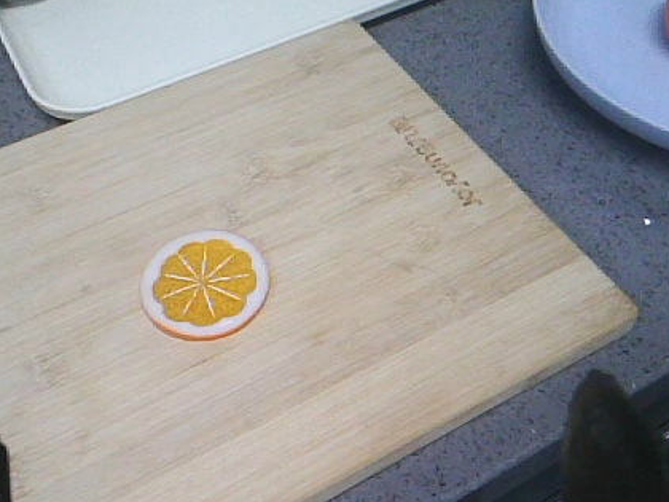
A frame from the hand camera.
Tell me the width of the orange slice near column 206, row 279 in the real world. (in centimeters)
approximately 5.7 cm
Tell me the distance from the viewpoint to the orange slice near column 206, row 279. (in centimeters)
approximately 35.0 cm
